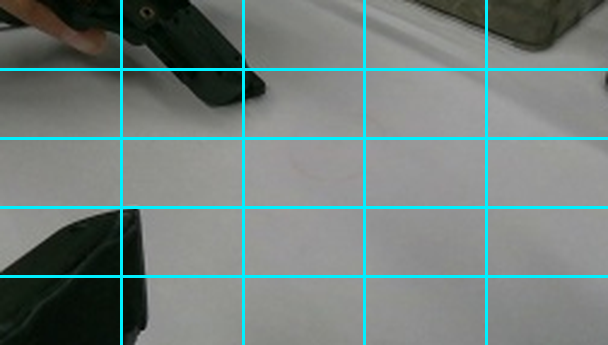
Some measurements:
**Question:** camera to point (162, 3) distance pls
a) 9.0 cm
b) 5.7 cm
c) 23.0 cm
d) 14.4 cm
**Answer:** c) 23.0 cm

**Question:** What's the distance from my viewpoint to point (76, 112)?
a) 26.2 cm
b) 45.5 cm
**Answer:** a) 26.2 cm

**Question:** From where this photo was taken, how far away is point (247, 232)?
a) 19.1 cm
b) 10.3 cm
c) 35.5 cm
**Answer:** a) 19.1 cm

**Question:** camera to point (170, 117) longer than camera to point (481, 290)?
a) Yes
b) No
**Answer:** a) Yes

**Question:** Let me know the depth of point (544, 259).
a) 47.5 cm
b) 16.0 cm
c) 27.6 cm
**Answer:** b) 16.0 cm

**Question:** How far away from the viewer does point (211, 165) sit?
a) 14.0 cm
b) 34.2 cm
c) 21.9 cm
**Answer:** c) 21.9 cm

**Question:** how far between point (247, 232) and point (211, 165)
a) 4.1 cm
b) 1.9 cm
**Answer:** a) 4.1 cm

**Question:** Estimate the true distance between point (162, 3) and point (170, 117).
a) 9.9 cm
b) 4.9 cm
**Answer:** b) 4.9 cm

